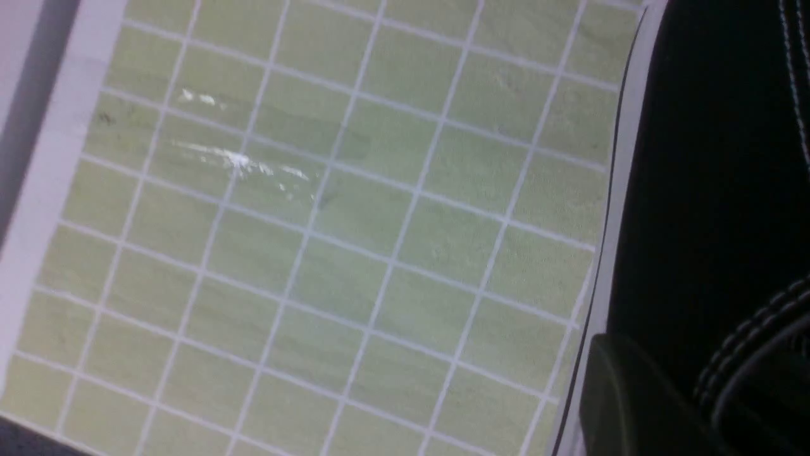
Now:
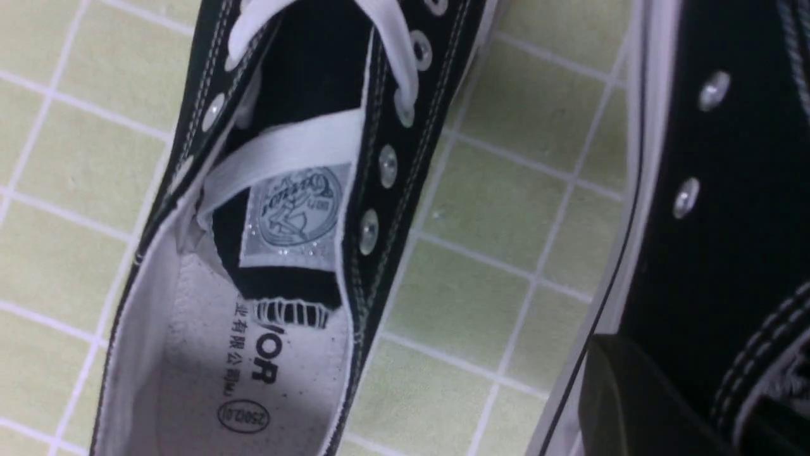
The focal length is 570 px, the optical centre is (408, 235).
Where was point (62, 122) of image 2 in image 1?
[426, 211]
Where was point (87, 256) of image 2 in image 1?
[447, 305]
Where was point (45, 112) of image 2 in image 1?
[413, 204]
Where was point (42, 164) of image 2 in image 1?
[413, 241]
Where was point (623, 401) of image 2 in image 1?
on the gripper
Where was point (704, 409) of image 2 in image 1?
on the gripper
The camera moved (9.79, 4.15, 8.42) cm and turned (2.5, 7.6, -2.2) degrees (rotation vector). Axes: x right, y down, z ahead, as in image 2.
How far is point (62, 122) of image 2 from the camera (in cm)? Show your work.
In image 1: (426, 211)
Lens distortion: small
Corrected for the turn = (426, 211) rotated by (-2.5, -7.6, 2.2) degrees = (351, 235)
Disparity in x = 351 - 62 = 289 px
Pixels from centre = 351 - 408 = -57 px
Depth = (focal length * move right - pixels from centre * move ahead) / disparity = (570 * 9.79 - (-57) * 8.42) / 289 = (5580.3 - (-479.94)) / 289 = 6060.24 / 289 = 21.0 cm
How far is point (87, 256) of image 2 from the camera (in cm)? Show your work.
In image 1: (447, 305)
Lens distortion: small
Corrected for the turn = (447, 305) rotated by (-2.5, -7.6, 2.2) degrees = (368, 330)
Disparity in x = 368 - 87 = 281 px
Pixels from centre = 368 - 408 = -40 px
Depth = (focal length * move right - pixels from centre * move ahead) / disparity = (570 * 9.79 - (-40) * 8.42) / 281 = (5580.3 - (-336.8)) / 281 = 5917.1 / 281 = 21.1 cm
